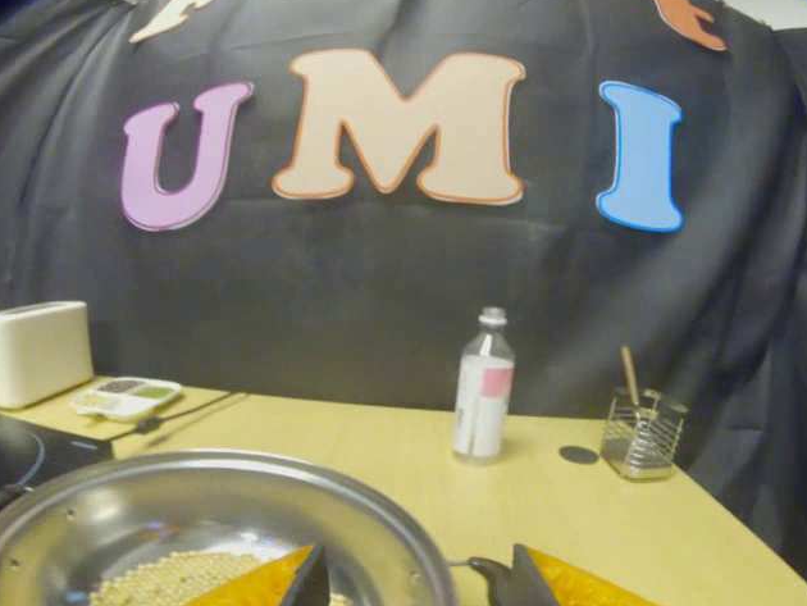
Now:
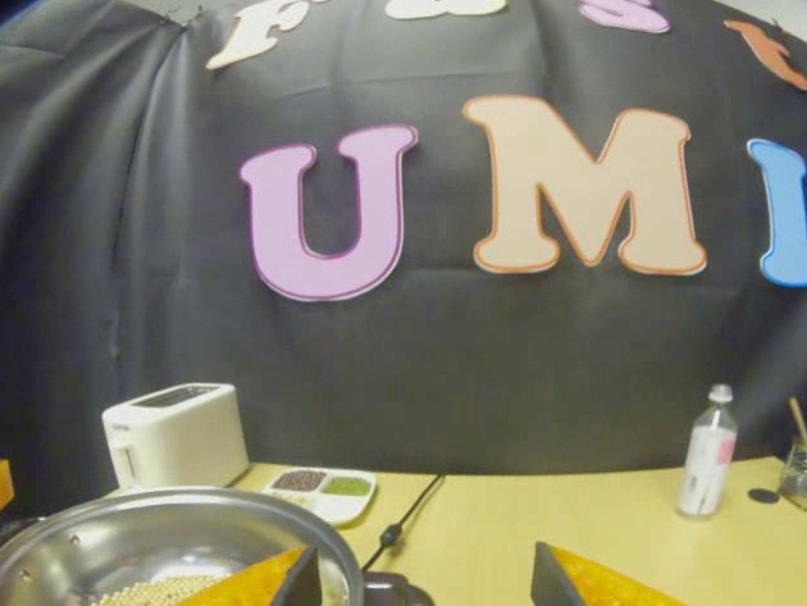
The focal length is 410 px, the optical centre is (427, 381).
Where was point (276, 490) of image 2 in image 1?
[96, 391]
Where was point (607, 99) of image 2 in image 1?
[445, 47]
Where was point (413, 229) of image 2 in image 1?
[235, 166]
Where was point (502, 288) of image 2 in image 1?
[304, 216]
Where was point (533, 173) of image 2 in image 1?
[339, 112]
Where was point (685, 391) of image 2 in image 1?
hidden
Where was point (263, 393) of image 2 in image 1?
[113, 313]
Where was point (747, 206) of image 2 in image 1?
[590, 146]
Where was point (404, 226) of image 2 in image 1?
[228, 163]
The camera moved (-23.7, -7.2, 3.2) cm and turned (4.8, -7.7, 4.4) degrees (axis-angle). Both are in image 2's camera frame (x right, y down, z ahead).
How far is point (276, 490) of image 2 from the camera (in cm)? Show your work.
In image 1: (96, 391)
Lens distortion: too large to triangulate
Depth ≈ 52.6 cm
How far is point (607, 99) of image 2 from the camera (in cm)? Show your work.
In image 1: (445, 47)
Lens distortion: too large to triangulate
Depth ≈ 45.4 cm
